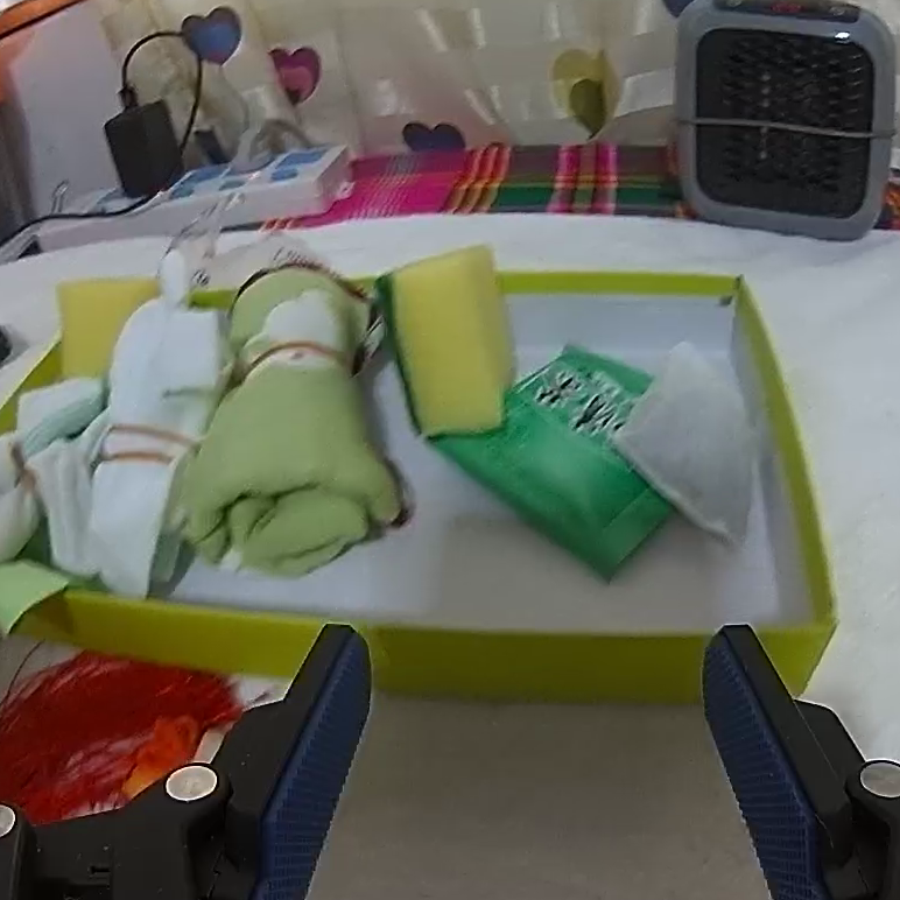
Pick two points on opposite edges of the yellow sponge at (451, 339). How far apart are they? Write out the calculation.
Real span ≈ 5.1 cm
Opposite edges: (431, 258), (475, 433)
Apparent span = sqrt((475 - 431)^2 + (433 - 258)^2) = 180 px
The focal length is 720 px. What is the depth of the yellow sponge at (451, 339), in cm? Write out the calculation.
Distance = focal length * real span / apparent span = 720 * 5.1 / 180 = 20.4 cm
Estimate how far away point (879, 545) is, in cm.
19.7
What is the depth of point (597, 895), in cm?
13.3
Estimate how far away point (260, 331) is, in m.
0.21
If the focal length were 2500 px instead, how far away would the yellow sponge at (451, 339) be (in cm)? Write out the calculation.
Distance = focal length * real span / apparent span = 2500 * 5.1 / 180 = 70.8 cm
